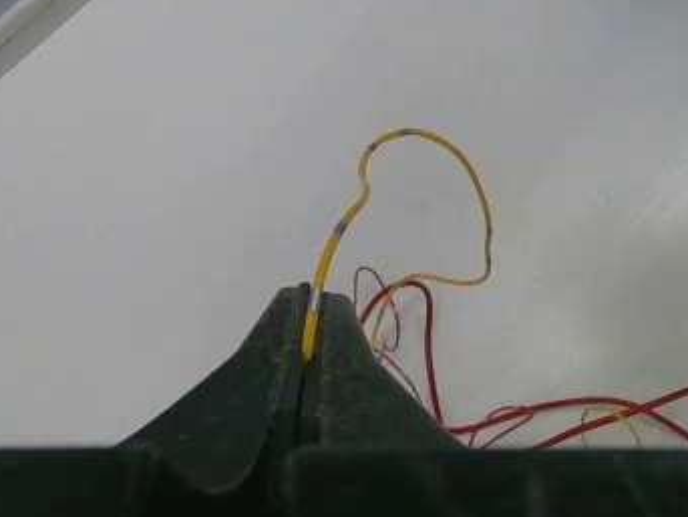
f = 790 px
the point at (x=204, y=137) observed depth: 19 in.
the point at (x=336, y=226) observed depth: 17 in.
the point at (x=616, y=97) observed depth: 18 in.
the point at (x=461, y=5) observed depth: 19 in.
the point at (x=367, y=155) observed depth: 18 in.
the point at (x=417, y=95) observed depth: 18 in.
